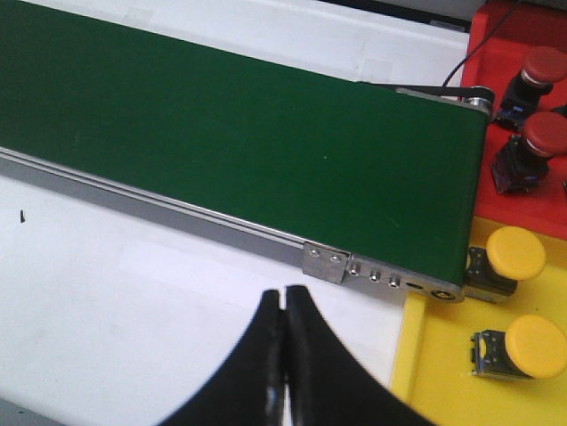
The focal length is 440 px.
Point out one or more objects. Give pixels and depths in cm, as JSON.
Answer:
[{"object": "red tray", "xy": [524, 200], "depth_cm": 39.6}, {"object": "yellow tray", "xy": [444, 373], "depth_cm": 33.8}]

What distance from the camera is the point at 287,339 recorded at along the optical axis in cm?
9.1

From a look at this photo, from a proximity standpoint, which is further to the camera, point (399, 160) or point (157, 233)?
point (157, 233)

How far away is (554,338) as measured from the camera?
10.79 inches

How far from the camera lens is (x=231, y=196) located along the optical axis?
0.33 meters

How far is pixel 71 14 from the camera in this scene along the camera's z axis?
1.334ft

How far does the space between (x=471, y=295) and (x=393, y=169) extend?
123 mm

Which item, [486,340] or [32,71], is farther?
[32,71]

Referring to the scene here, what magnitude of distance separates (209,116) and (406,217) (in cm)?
17.5

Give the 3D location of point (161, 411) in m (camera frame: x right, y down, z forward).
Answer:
(-0.091, 0.147, 0.332)

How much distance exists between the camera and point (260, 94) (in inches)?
14.42

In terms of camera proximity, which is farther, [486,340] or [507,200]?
[507,200]

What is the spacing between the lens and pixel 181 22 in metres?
0.50

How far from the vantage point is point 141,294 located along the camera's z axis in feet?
1.21

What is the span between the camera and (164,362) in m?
0.35

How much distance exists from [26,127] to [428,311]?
35.6 cm

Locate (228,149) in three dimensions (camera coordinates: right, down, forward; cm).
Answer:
(-4.4, -5.0, 34.4)
